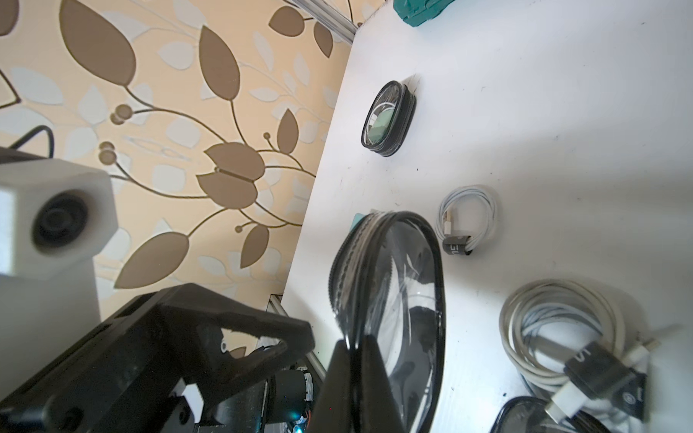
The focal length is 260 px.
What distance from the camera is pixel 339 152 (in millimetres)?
560

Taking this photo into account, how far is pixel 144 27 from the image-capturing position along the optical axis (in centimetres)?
53.0

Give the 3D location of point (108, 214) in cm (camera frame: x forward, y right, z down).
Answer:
(12.4, -11.3, -0.1)

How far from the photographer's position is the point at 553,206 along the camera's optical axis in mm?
199

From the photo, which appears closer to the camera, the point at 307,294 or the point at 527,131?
the point at 527,131

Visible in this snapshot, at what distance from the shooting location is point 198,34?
0.577m

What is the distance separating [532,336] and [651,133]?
0.485 ft

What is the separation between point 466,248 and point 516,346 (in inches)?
3.30

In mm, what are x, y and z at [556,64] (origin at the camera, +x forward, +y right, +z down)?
(220, 186, -126)

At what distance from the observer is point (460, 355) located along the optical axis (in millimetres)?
234

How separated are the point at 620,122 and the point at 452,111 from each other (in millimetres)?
160

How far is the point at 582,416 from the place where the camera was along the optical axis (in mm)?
146

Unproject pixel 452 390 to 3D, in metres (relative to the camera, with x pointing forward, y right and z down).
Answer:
(0.233, 0.095, 0.144)

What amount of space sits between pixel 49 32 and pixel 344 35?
62.5 cm

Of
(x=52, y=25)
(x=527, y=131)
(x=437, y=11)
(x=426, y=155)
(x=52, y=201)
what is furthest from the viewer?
(x=52, y=25)

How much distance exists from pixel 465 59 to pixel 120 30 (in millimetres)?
658

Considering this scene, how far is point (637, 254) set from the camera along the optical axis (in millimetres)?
156

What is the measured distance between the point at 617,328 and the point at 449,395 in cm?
14.1

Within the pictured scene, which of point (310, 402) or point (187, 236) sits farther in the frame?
point (187, 236)

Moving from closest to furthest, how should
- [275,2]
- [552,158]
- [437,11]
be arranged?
1. [552,158]
2. [437,11]
3. [275,2]

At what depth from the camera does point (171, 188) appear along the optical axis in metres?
0.576

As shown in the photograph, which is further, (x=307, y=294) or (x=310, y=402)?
(x=307, y=294)

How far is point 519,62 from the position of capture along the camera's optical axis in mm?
251
